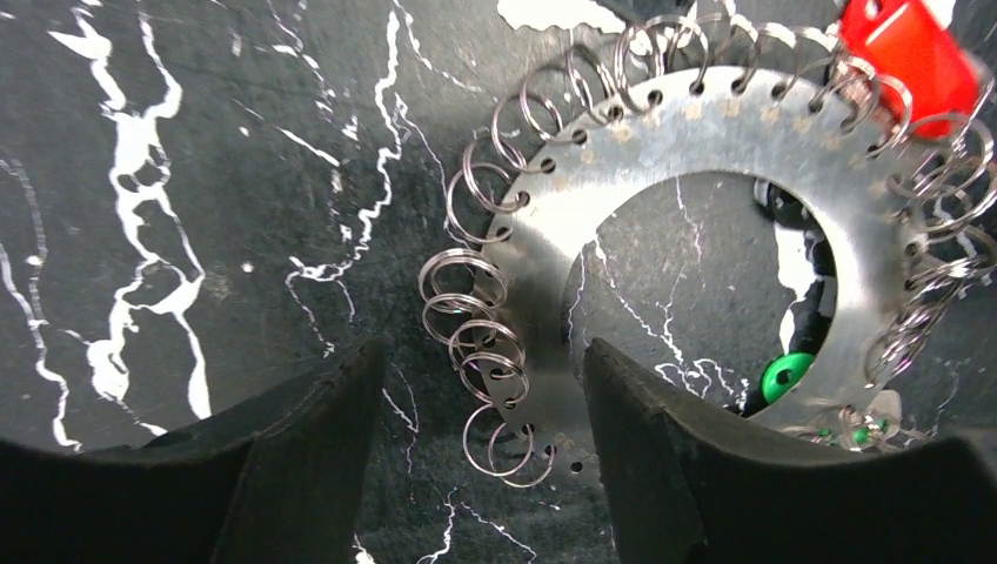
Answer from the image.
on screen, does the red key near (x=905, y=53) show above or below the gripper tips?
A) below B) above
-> B
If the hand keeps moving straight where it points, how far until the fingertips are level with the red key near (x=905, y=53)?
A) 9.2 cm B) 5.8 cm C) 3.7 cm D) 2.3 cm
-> B
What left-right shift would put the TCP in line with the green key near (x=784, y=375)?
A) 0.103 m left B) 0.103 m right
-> B
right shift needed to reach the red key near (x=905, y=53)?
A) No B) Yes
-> B
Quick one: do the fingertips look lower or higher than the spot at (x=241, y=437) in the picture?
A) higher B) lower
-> A
